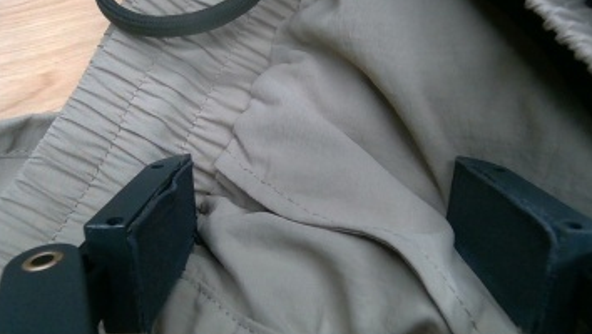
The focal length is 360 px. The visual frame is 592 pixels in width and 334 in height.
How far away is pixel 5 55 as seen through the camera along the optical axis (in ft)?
0.477

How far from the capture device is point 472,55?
0.307ft

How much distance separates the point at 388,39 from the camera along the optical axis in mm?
97

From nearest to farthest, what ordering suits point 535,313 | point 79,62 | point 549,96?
1. point 535,313
2. point 549,96
3. point 79,62

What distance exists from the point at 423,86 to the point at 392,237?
0.040 metres

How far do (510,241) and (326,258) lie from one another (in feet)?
0.128

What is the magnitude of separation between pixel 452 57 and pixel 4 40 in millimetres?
176

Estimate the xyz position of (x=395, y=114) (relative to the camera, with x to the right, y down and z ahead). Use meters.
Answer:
(0.027, -0.014, 0.099)

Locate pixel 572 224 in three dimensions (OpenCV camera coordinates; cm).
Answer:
(4.8, 1.0, 6.4)

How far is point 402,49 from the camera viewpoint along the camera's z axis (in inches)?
3.78

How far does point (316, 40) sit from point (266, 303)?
75mm

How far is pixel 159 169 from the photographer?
0.280ft

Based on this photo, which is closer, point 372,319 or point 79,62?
point 372,319

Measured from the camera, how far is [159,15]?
11.6 cm

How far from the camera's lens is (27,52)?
147mm

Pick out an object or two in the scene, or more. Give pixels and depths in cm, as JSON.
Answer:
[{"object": "dark drawstring", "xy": [186, 22], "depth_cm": 10.8}]

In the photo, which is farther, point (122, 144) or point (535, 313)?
point (122, 144)

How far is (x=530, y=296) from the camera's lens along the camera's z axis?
2.67 inches
